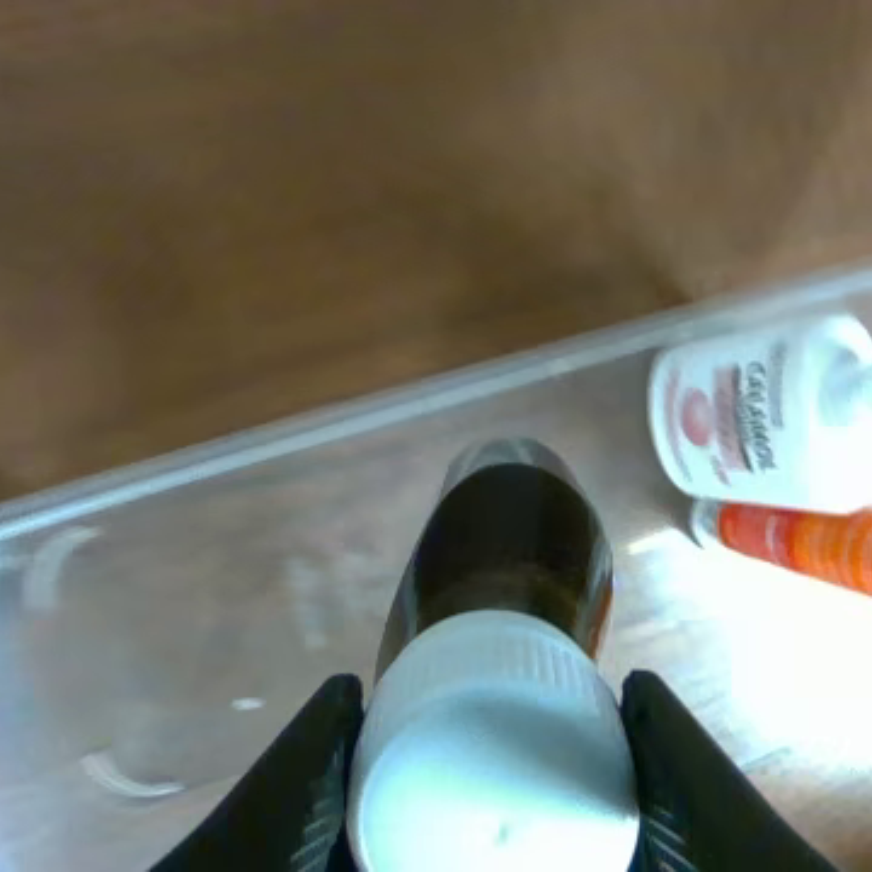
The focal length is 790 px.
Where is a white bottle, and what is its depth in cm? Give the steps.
Pixel: (793, 415)
Opposite edges: (840, 316), (840, 512)
Span in pixels = 512 - 316 = 196 px
Physical span: about 5.8 cm
Depth = focal length * physical span / span in pixels = 790 * 5.8 / 196 = 23.4 cm
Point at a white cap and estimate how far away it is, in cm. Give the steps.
Pixel: (490, 788)
Opposite edges: (359, 741), (626, 741)
Span in pixels = 626 - 359 = 267 px
Physical span: about 2.7 cm
Depth = focal length * physical span / span in pixels = 790 * 2.7 / 267 = 8.0 cm
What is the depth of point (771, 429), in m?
0.242
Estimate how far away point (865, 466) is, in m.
0.224
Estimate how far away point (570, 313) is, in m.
0.313
